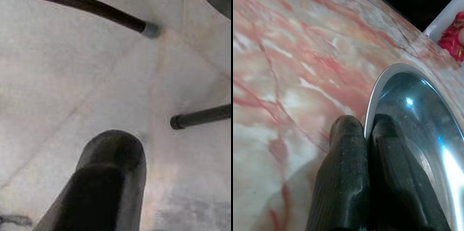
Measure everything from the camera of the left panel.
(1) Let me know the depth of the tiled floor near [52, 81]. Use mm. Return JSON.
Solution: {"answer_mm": 695}
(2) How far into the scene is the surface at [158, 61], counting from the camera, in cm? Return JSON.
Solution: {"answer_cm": 67.4}
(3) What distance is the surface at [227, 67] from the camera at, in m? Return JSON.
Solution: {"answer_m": 0.658}
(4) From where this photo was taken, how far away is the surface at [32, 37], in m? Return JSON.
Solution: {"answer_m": 0.709}
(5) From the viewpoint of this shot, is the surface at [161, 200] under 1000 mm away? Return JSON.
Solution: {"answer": true}
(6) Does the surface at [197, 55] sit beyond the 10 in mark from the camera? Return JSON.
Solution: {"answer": true}
